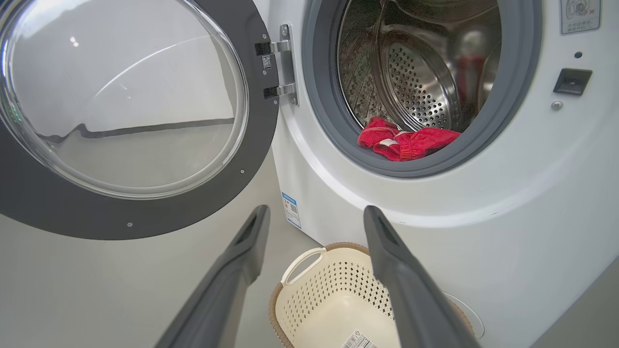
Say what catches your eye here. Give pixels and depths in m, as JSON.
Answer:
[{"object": "clothes", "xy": [405, 143], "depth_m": 0.396}, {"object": "steel hinge", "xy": [282, 67], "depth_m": 0.456}, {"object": "basket", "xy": [299, 260], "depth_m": 0.454}, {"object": "open door", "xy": [121, 217], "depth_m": 0.377}]

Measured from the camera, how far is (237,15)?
14.51 inches

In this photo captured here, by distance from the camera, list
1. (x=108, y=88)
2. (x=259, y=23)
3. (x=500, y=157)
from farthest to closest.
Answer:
1. (x=259, y=23)
2. (x=108, y=88)
3. (x=500, y=157)

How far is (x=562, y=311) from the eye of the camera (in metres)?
0.274

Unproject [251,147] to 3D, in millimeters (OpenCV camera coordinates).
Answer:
(-117, -93, 475)

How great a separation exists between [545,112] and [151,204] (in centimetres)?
54.4

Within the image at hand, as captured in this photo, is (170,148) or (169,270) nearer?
(170,148)

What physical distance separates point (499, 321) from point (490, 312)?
17 millimetres

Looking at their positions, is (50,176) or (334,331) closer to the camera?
(50,176)

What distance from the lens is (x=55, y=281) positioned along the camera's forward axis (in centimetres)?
61.4

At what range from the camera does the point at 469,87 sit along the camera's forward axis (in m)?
0.563

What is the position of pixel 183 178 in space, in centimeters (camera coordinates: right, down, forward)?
(-22.8, -2.9, 42.6)

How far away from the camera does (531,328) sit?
1.034 feet

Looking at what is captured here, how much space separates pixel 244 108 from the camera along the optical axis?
0.436m

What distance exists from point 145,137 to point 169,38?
0.151 m

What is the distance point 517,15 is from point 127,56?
456mm

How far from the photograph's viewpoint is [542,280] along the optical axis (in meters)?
0.279

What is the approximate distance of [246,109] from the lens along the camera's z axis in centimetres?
44.0
